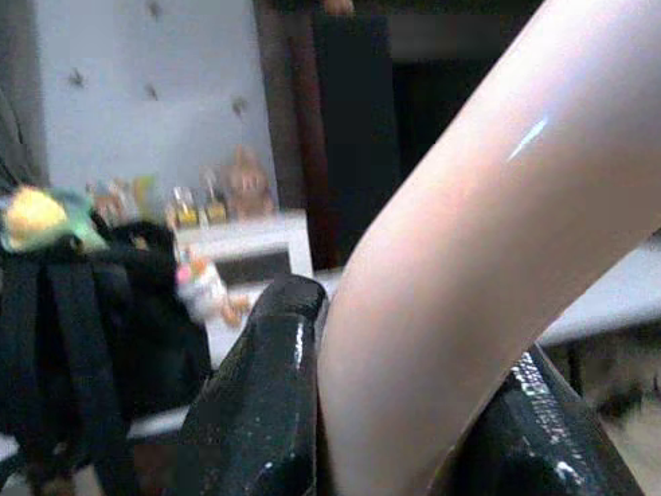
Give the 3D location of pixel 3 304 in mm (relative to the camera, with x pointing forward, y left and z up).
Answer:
(676, 407, -70)

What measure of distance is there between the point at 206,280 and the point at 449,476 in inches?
32.54

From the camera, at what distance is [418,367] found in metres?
0.060

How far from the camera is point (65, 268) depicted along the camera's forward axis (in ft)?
2.264

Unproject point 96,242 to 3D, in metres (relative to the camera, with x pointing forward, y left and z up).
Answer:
(0.745, 0.320, 0.007)

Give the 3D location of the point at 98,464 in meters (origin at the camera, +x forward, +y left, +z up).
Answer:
(0.705, 0.300, -0.280)

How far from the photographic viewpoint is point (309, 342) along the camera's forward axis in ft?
0.238

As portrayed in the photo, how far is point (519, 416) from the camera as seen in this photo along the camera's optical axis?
0.061 metres

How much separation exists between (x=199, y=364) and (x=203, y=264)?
15.9cm

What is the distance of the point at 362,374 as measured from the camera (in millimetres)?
62

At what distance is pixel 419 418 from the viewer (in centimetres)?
6.1

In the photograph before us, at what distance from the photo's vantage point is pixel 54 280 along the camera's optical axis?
2.254 feet

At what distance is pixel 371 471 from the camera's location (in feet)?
0.209

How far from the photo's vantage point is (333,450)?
6.6 centimetres

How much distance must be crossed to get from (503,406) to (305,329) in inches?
1.06
